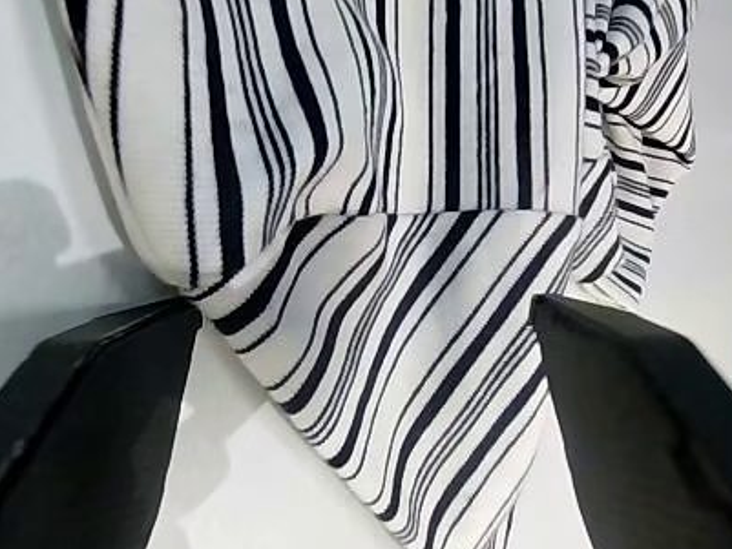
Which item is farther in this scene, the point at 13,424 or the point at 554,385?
the point at 554,385

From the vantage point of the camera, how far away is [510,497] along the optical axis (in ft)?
0.55

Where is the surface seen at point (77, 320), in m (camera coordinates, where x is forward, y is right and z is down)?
(0.092, -0.048, 0.008)

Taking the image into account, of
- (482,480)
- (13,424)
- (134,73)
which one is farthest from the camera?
(482,480)

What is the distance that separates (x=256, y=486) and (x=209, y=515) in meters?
0.01

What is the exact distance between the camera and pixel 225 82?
0.314 ft

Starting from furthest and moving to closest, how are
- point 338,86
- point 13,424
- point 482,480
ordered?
point 482,480 → point 338,86 → point 13,424

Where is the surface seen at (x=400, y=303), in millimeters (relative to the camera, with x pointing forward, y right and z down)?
(136, 9, 7)

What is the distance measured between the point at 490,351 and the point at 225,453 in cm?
7.6

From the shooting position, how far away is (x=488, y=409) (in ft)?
0.50

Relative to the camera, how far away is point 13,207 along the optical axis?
87 mm

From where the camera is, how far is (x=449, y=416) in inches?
5.82

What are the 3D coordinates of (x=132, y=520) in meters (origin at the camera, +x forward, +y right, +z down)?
(0.077, -0.032, 0.034)

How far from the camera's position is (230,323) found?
0.10 m

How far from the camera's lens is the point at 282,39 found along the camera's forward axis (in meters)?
0.11

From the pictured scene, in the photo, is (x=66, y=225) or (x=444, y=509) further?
(x=444, y=509)

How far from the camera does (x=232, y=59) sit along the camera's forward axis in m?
0.10

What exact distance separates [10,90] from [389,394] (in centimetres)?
9.7

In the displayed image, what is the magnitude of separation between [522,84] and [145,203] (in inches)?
4.31

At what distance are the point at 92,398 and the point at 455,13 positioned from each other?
5.04 inches

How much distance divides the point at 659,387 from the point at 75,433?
0.07 metres

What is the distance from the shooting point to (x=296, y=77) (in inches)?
4.30

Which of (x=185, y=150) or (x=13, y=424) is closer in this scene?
(x=13, y=424)
